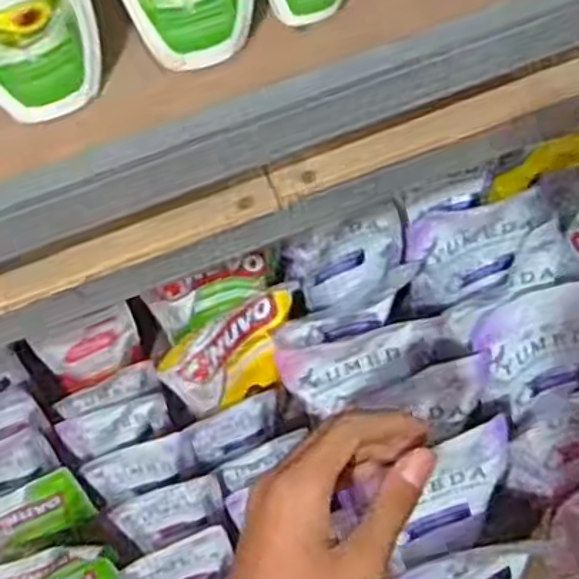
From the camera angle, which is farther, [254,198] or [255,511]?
[254,198]

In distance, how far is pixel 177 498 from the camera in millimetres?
718

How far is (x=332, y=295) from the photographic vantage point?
84.1cm

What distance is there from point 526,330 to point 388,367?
0.375ft

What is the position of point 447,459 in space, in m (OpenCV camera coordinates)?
(0.116, 0.125, 0.651)

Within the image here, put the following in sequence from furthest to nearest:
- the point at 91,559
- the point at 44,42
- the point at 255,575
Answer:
the point at 91,559, the point at 44,42, the point at 255,575

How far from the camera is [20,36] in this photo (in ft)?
1.413

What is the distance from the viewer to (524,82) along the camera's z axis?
47.0 cm

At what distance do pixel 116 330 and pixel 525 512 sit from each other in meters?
0.391

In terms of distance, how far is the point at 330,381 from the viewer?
0.722 m

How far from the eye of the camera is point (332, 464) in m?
0.402

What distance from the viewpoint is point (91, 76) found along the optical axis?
481mm

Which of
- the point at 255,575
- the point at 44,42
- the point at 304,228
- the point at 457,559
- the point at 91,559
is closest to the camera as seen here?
the point at 255,575

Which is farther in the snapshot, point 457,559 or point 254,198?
point 457,559

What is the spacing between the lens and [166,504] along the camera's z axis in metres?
0.716

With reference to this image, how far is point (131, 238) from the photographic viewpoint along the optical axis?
44.5 centimetres

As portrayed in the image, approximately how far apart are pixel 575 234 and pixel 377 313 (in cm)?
17.8

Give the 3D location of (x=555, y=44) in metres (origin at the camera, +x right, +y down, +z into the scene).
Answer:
(0.134, -0.123, 0.453)

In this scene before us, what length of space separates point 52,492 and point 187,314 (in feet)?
0.609

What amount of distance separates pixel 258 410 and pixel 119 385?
118 mm

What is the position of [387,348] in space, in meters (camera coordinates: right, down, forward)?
(0.079, 0.048, 0.723)
